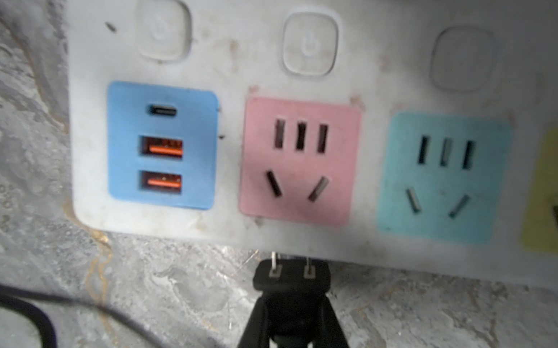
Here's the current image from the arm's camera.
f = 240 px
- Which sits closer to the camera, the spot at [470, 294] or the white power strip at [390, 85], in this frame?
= white power strip at [390, 85]
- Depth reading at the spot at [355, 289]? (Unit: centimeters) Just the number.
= 10.9
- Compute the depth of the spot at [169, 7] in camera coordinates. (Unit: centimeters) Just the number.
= 7.3
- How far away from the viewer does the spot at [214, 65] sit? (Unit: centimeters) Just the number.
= 7.4
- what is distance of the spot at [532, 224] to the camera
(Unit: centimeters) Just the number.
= 7.5
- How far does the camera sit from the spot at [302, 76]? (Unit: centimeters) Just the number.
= 7.2
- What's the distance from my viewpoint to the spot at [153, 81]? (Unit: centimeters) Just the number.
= 7.6
